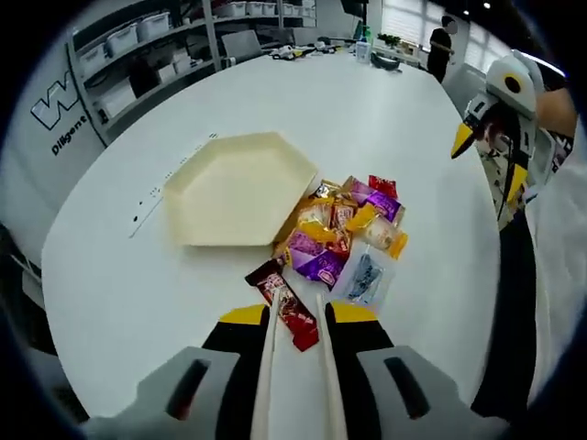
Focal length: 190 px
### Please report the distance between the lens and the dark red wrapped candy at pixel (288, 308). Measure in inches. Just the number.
6.6

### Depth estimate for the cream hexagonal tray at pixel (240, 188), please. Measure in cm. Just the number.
26.2

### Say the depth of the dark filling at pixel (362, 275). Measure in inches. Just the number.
7.2

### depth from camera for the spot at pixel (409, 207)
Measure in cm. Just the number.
24.1

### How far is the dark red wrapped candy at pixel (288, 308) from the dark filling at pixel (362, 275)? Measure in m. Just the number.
0.081

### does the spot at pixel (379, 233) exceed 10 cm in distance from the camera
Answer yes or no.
yes

